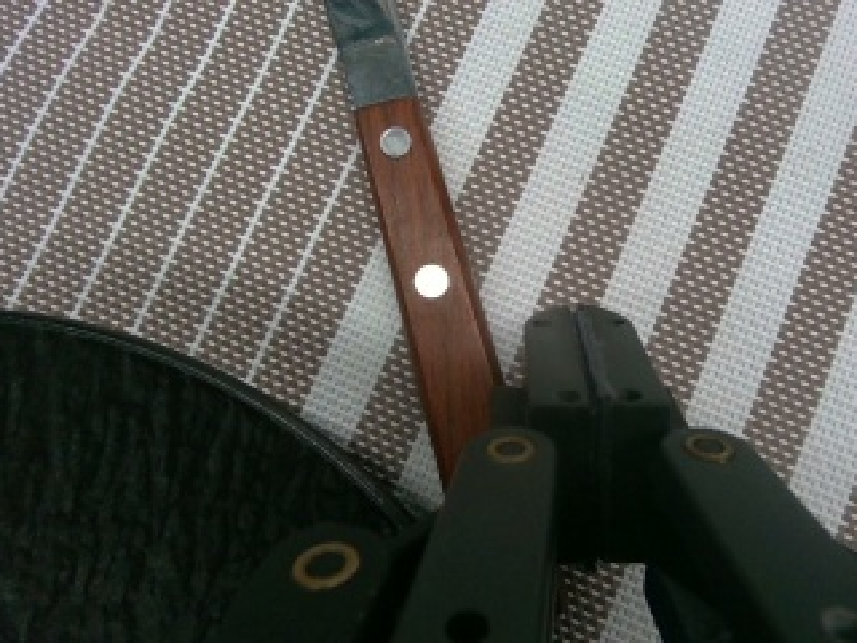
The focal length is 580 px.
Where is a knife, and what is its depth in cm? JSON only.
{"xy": [443, 312], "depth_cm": 10.3}
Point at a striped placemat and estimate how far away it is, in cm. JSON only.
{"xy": [780, 175], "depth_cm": 11.5}
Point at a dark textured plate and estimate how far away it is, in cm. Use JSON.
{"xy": [137, 475], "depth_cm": 9.2}
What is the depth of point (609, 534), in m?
0.077
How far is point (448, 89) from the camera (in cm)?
11.9
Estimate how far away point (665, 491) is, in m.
0.069
